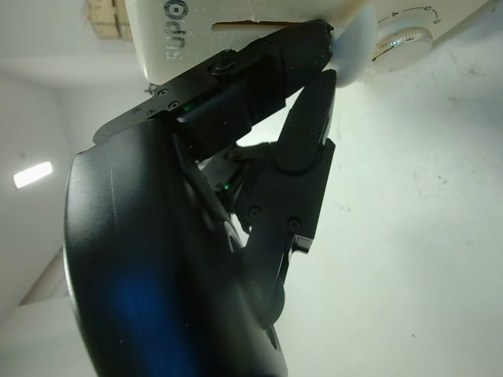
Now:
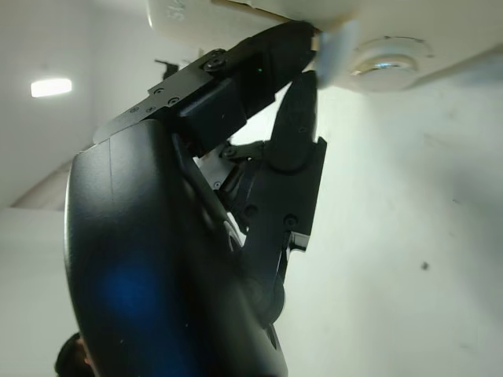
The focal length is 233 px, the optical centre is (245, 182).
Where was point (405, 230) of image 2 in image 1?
[466, 203]
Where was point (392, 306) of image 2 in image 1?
[481, 290]
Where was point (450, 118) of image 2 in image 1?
[472, 75]
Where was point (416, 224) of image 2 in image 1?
[476, 192]
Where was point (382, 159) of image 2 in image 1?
[407, 138]
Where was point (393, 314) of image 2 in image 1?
[485, 298]
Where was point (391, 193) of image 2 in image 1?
[433, 169]
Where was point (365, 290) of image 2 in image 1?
[442, 282]
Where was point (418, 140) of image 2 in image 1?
[444, 108]
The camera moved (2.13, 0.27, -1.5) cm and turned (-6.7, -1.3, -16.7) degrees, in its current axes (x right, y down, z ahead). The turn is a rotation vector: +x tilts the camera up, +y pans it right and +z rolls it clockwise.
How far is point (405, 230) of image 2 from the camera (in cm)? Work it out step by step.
Match in image 1: (466, 203)
Lens distortion: small
Corrected for the turn = (466, 203) rotated by (6.7, 1.3, 16.7) degrees = (460, 240)
Shift in x = 460 − 405 = 55 px
Pixels from centre = 460 − 245 = 215 px
Depth = (focal length × move right − pixels from centre × move ahead) ÷ shift = (233 × 2.13 − 215 × (-1.5)) ÷ 55 = (496.29 − (-322.5)) ÷ 55 = 818.79 ÷ 55 = 14.9 cm
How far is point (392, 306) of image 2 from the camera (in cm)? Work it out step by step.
Match in image 1: (481, 290)
Lens distortion: too large to triangulate
Depth by eye ≈ 14.7 cm
